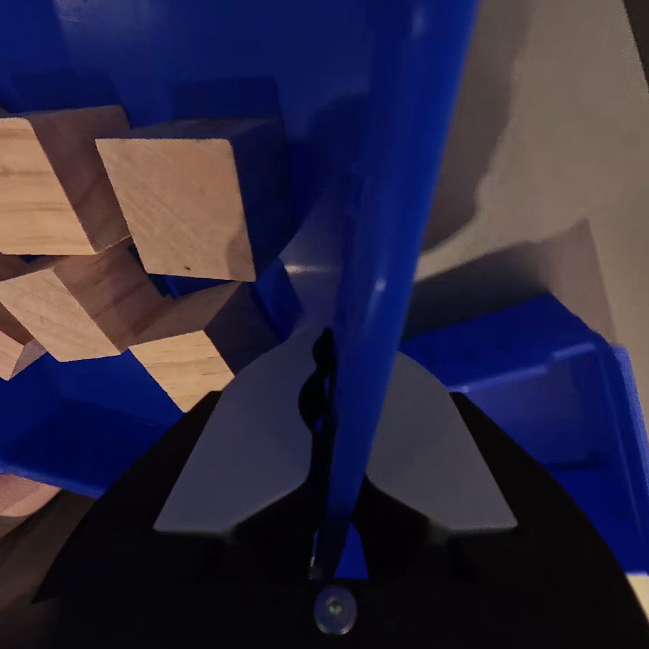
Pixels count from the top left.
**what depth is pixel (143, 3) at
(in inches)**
Approx. 4.6 inches.

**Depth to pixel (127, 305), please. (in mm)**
Approx. 151 millimetres.

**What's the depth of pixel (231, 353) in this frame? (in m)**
Approx. 0.143 metres.

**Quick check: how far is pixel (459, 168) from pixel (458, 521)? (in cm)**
Approx. 23.7 centimetres.

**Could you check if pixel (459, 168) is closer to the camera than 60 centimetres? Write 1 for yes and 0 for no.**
1

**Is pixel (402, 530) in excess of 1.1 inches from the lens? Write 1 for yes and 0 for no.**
1

